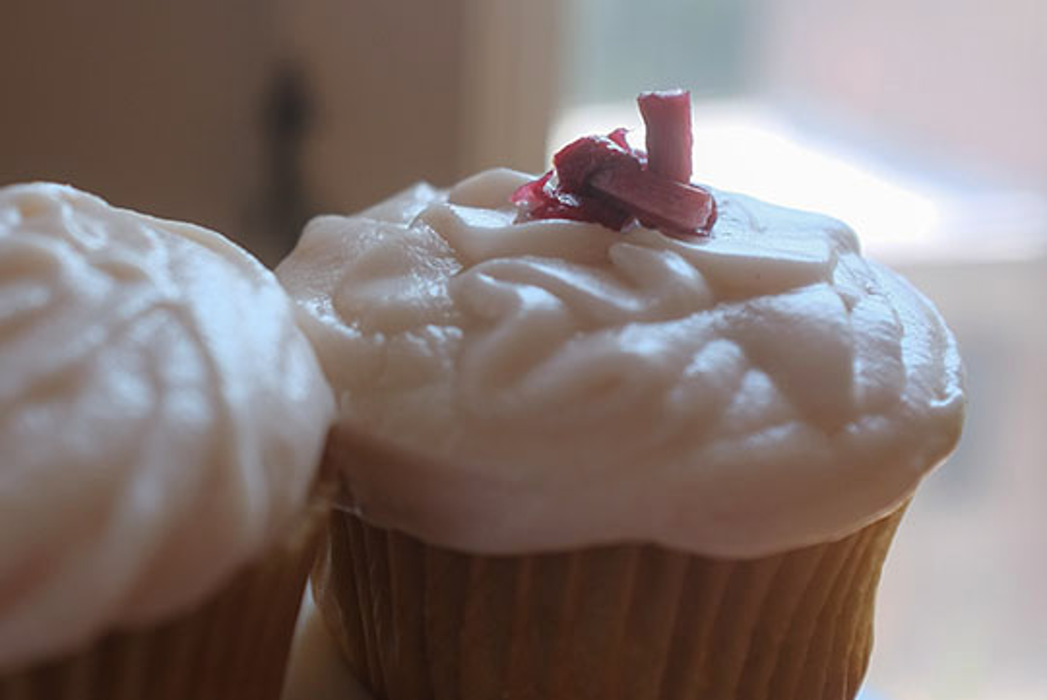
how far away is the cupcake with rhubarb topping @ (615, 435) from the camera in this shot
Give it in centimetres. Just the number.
20.0
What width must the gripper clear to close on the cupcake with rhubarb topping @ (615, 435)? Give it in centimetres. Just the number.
6.6
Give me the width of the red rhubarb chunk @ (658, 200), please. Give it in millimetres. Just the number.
6
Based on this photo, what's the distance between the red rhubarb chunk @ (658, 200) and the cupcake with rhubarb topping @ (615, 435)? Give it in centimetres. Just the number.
3.6
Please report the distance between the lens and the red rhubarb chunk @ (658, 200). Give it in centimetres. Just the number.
22.4
